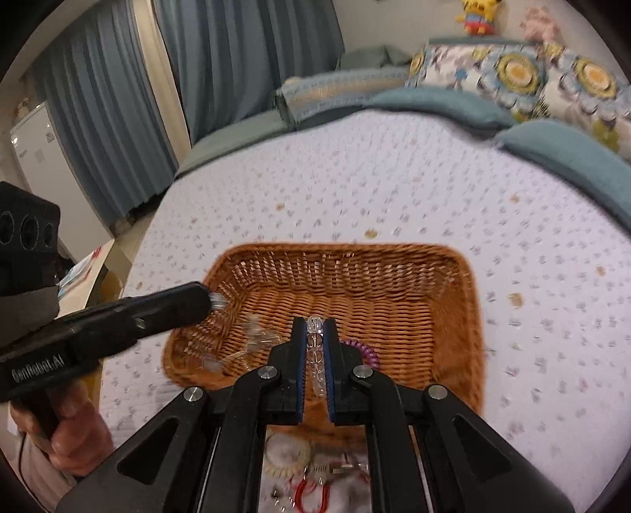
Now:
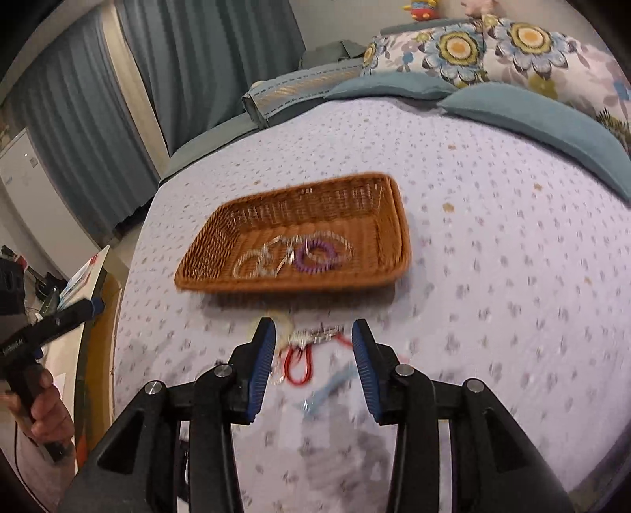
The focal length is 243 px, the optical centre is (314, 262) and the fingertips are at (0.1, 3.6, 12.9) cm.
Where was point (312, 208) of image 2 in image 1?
[352, 278]
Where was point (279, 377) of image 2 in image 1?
[288, 503]
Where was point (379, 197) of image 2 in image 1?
[444, 280]
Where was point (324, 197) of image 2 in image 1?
[370, 268]
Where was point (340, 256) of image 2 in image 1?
[382, 363]
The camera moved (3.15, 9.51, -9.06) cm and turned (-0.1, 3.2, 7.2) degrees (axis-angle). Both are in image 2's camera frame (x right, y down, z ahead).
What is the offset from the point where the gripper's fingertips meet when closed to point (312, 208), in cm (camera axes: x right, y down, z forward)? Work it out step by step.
In image 1: (352, 278)
Lens distortion: small
Corrected for the turn = (352, 278) rotated by (0.1, -3.2, -7.2) degrees = (340, 273)
Parallax in y = 273 - 208 = 65 px
Pixels from centre = 273 - 262 = 11 px
Depth = (focal length * move down - pixels from centre * move ahead) / parallax = (243 * 9.51 - 11 * (-9.06)) / 65 = (2310.93 - (-99.66)) / 65 = 2410.59 / 65 = 37.1 cm
Right of the camera ≈ -0.3 cm
Down from the camera ≈ -8.5 cm
From the fingertips = (right, down, depth) - fingertips = (-0.3, -8.5, 37.1) - (0.1, 3.6, 12.9) = (-0.4, -12.1, 24.2) cm
Between the fingers? no
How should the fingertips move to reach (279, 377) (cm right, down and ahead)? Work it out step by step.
In image 1: (288, 503)
Lens distortion: too large to triangulate
Depth ≈ 22.0 cm
Right of the camera ≈ -3.5 cm
Down from the camera ≈ 11.3 cm
From the fingertips = (right, down, depth) - fingertips = (-3.5, 11.3, 22.0) - (0.1, 3.6, 12.9) = (-3.6, 7.7, 9.1) cm
Between the fingers? no
